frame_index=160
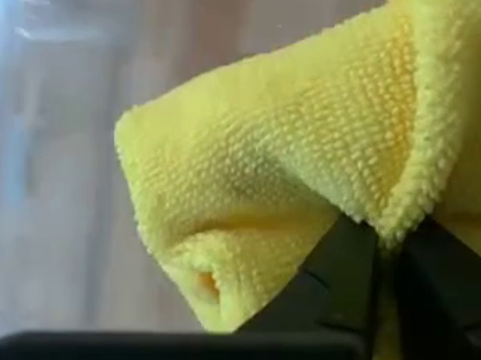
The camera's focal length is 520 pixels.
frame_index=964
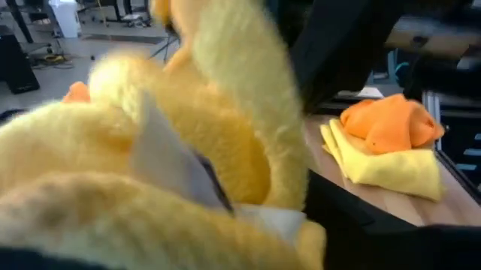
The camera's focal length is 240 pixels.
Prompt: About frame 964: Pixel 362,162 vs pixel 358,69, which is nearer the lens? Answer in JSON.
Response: {"value": "pixel 358,69"}

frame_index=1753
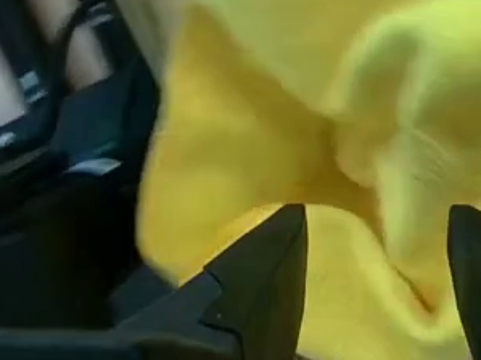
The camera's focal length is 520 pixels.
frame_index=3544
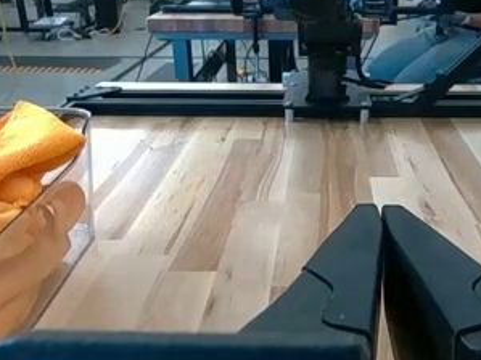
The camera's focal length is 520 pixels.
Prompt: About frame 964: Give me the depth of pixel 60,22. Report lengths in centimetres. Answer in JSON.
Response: {"value_cm": 444.9}

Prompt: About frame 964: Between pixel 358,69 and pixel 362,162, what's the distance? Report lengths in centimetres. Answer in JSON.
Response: {"value_cm": 30.0}

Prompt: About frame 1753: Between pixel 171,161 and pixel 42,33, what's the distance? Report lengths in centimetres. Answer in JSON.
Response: {"value_cm": 15.0}

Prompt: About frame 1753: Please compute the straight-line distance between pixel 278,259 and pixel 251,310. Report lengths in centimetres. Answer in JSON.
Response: {"value_cm": 1.5}

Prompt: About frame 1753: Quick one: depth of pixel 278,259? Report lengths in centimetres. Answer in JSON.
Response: {"value_cm": 7.9}

